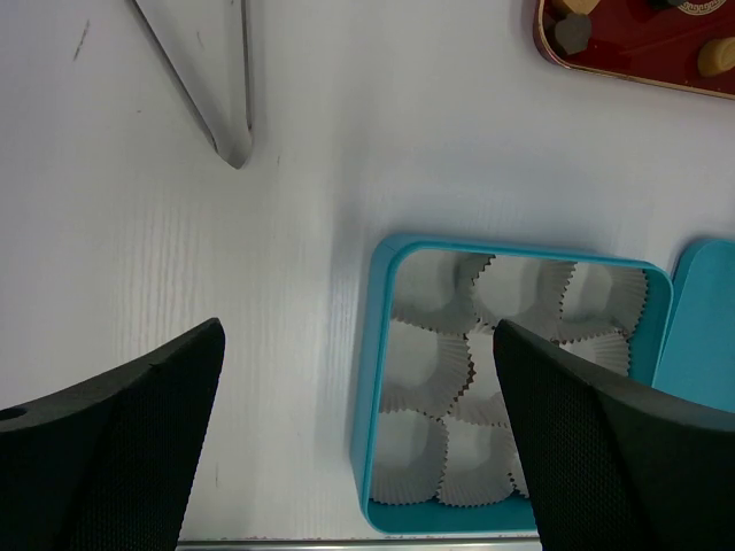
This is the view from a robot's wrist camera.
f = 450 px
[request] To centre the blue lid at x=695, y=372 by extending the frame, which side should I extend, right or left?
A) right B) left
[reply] A)
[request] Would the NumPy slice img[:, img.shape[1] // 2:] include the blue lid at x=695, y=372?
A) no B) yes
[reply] B)
